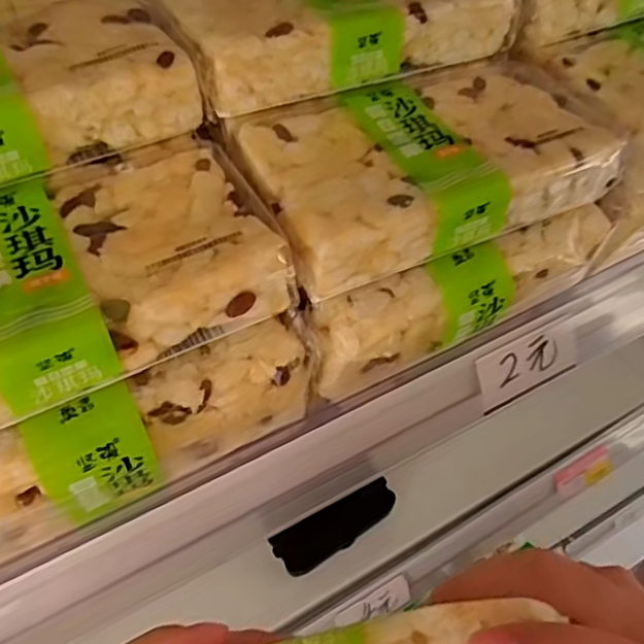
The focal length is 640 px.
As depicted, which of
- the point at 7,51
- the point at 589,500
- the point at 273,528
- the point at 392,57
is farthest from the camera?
the point at 589,500

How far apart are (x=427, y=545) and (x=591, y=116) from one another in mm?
415

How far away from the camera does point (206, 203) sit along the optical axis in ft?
0.793

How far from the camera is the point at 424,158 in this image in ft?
0.845

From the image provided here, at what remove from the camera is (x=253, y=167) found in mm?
253

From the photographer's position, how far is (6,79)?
0.232 m

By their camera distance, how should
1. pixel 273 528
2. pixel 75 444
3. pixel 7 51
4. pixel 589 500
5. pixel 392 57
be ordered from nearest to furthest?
pixel 75 444
pixel 7 51
pixel 392 57
pixel 273 528
pixel 589 500

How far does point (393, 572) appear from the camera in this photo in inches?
22.29

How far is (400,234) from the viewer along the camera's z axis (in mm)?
239

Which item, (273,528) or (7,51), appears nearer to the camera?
(7,51)

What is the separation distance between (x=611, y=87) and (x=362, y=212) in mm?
160

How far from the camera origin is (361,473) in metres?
0.569

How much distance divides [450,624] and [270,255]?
0.130m

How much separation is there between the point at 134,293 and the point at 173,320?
0.016 metres

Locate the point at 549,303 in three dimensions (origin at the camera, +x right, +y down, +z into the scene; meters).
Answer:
(0.124, -0.010, 0.346)

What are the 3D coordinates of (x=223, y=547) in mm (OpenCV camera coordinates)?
(-79, 179, 534)

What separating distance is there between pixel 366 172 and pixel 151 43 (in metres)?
0.098

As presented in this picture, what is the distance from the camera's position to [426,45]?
0.940ft

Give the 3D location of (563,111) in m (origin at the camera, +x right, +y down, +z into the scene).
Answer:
(0.110, -0.096, 0.284)

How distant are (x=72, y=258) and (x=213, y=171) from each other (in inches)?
2.62

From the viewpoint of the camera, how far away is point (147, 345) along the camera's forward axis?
21.9 centimetres

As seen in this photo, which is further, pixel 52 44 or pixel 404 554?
pixel 404 554

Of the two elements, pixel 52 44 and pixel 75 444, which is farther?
pixel 52 44
